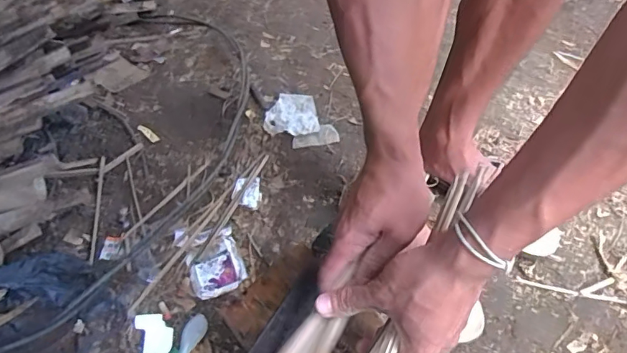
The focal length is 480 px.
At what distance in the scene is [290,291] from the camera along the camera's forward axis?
52.2 cm

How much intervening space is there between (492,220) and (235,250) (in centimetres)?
50.4

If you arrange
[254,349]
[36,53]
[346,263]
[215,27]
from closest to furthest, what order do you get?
[346,263] < [254,349] < [36,53] < [215,27]

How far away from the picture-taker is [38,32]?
3.147 ft

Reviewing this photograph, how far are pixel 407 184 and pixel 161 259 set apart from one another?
1.622 feet

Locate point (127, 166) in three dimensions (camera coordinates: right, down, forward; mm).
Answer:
(-338, -17, 870)

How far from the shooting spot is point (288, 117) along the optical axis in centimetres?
91.8

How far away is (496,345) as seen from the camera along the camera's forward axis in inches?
23.75

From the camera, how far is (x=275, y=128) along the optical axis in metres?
0.898

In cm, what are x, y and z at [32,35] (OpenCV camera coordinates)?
(-55.8, -28.0, 95.4)

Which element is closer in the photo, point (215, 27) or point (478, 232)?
point (478, 232)

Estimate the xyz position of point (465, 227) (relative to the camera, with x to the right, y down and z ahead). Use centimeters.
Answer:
(10.1, 3.4, 31.9)

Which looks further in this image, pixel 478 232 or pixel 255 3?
pixel 255 3

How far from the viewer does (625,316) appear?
63.7 centimetres

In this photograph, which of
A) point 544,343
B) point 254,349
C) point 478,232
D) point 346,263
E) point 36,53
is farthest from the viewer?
point 36,53

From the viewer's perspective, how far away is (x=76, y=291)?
2.237 ft

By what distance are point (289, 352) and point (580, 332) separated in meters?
0.426

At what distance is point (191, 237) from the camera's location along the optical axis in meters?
0.770

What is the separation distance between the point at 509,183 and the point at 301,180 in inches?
20.75

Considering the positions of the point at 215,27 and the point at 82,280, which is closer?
the point at 82,280

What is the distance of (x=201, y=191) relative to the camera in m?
0.778

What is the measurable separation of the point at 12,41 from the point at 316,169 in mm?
690
